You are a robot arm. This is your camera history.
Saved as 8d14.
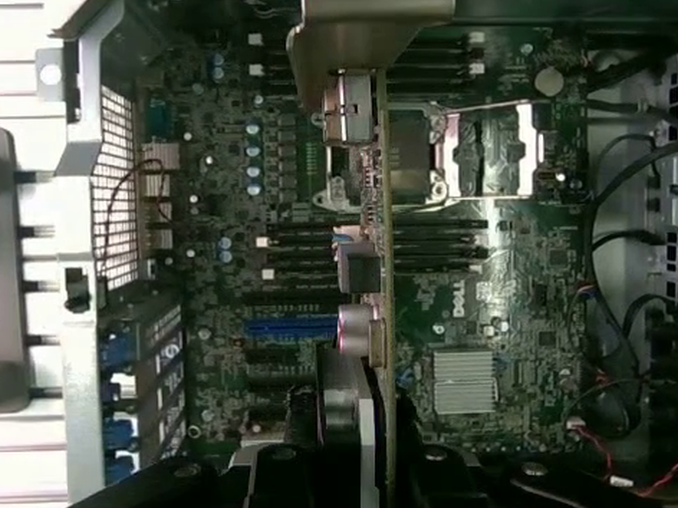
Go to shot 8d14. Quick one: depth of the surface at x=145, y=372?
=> Somewhere near 30.4 centimeters.
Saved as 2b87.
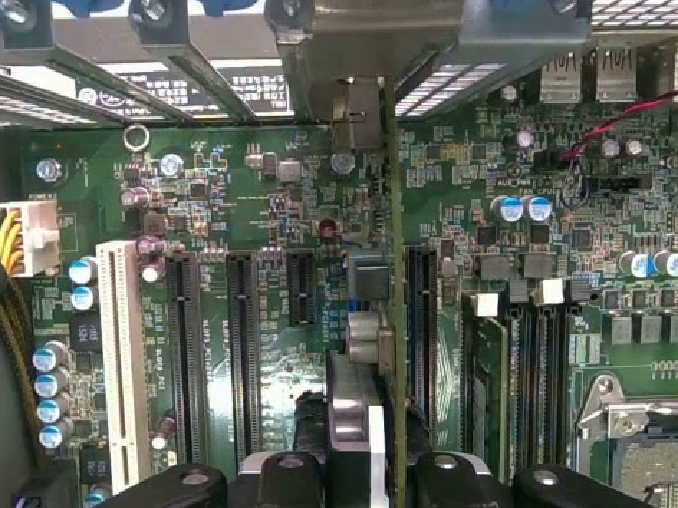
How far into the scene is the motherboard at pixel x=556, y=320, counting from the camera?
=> Estimated at 19.8 centimeters.
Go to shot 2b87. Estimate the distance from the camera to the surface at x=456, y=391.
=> 20.4 centimeters.
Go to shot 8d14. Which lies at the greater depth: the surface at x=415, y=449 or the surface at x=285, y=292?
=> The surface at x=285, y=292, I'd say.
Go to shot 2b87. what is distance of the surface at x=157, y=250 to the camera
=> Roughly 18.8 centimeters.
